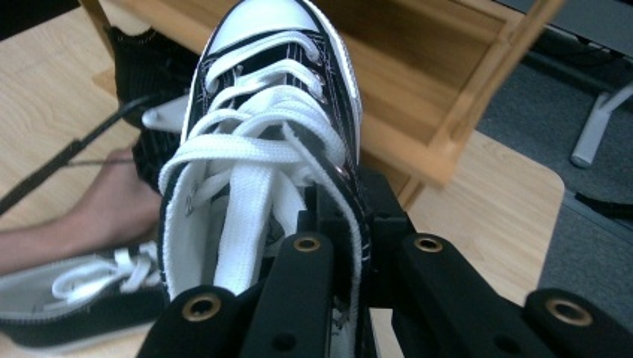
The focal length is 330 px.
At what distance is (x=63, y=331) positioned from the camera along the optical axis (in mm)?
265

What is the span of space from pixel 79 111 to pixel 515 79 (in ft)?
5.492

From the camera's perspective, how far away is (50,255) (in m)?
0.270

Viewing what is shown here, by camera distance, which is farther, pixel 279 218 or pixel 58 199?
pixel 58 199

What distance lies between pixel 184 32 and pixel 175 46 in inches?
4.06

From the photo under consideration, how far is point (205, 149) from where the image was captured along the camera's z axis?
0.295 ft

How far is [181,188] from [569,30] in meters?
1.838

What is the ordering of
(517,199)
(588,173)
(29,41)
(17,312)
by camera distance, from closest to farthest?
(17,312) → (517,199) → (29,41) → (588,173)

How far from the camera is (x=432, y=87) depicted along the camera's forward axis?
0.792 feet

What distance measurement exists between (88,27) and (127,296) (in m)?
0.485

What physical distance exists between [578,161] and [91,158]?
1.540 meters

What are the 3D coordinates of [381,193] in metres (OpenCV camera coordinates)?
(0.019, 0.004, 0.093)

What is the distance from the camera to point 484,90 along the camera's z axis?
0.175 meters

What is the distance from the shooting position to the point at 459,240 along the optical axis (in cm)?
38.2

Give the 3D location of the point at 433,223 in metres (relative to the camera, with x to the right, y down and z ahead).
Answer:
(0.142, 0.054, 0.392)

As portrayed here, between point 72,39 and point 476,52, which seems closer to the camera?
point 476,52

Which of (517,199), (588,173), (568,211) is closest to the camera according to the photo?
(517,199)

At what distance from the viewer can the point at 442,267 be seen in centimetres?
6.4

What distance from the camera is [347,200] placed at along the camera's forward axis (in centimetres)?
8.4

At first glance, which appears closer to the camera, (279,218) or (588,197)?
(279,218)

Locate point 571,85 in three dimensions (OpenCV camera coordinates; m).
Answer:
(1.195, -0.435, 1.507)

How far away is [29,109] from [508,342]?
1.882 feet

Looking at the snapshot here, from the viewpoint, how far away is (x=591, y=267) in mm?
1032
